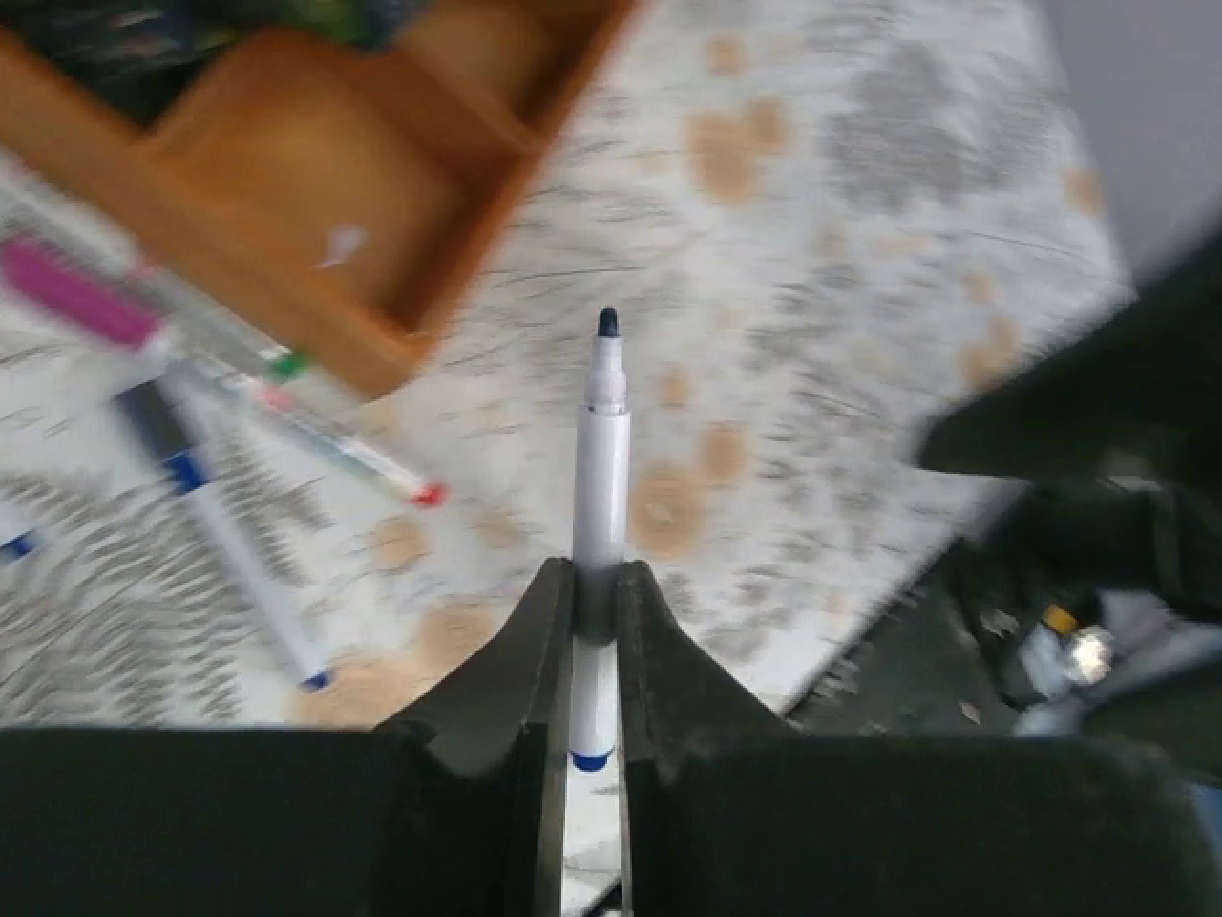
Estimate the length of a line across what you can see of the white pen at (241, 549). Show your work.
True span ≈ 10.4 cm
Opposite edges: (135, 386), (327, 682)
Apparent span = sqrt((327 - 135)^2 + (682 - 386)^2) = 353 px
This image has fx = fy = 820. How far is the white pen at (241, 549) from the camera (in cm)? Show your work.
Distance from the camera = focal length * true span / apparent span = 820 * 10.4 / 353 = 24.2 cm
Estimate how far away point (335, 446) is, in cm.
26.5
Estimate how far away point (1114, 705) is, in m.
0.13
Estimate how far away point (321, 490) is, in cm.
26.6
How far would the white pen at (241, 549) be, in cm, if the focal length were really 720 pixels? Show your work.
Distance from the camera = focal length * true span / apparent span = 720 * 10.4 / 353 = 21.2 cm
